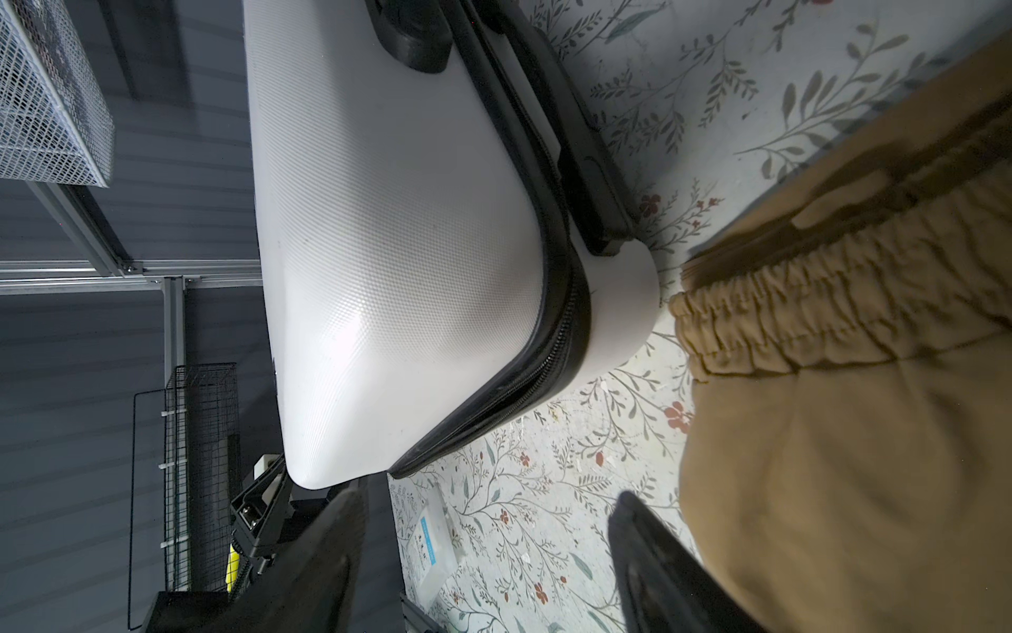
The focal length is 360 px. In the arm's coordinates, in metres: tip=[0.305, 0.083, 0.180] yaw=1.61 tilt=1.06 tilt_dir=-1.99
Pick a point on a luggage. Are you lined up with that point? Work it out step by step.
Luggage: at (394, 247)
Spot straight below the gripper: (709, 418)
Error right in the picture ~ -0.032 m
Error up in the picture ~ 0.066 m
Picture right, in the arm's axes = (cos(yaw), sin(yaw)) = (cos(1.61), sin(1.61)) = (-0.039, 0.999)
Picture up, in the arm's axes = (-sin(yaw), cos(yaw)) = (-0.999, -0.039)
Move = error right * picture right + error up * picture up = -0.032 * (-0.039, 0.999) + 0.066 * (-0.999, -0.039) = (-0.065, -0.035) m
New position = tip + move = (0.305, 0.083) + (-0.065, -0.035) = (0.240, 0.048) m
Length of the move = sqrt((-0.065)**2 + (-0.035)**2) = 0.074 m
Lined up (within 0.02 m)? 0.074 >= 0.02, so no
